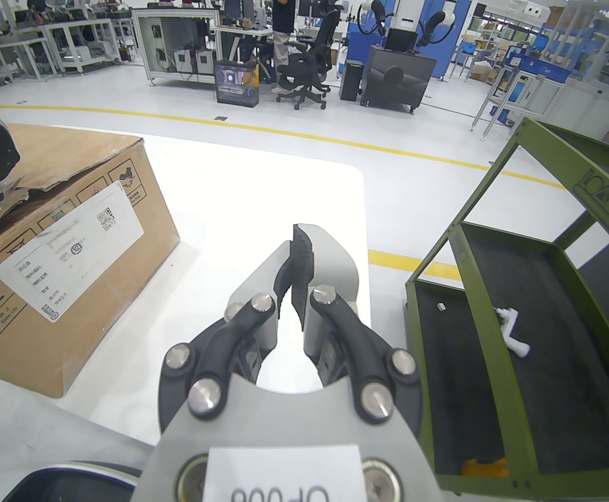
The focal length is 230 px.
Operator: Would the white worktop @ <228, 209> be more than 0.8 m from the camera in this shot? (Y/N)
Robot: N
Operator: is the camera less than 0.11 m away from the cardboard box @ <62, 342>
(Y/N)
Robot: N
Operator: What's the distance from my viewpoint to the white label @ <72, 252> (m)? Number only.
Robot: 0.20
Operator: Which has the lower depth value, pixel <339, 44> or pixel <281, 25>?
Robot: pixel <281, 25>
